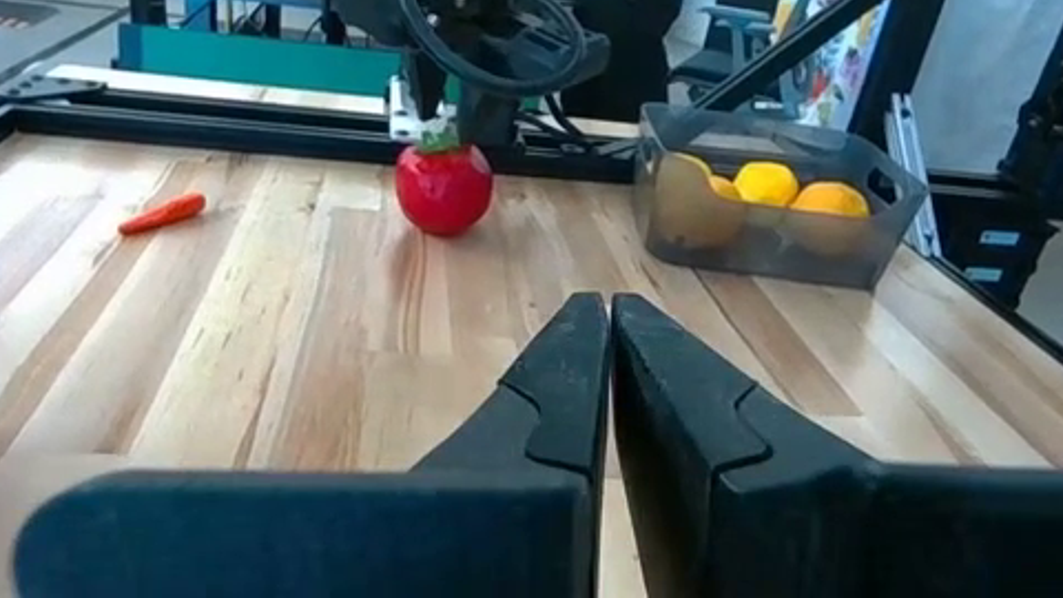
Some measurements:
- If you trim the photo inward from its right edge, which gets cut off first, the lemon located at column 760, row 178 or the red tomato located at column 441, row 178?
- The lemon
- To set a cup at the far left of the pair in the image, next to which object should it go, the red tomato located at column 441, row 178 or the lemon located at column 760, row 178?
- The red tomato
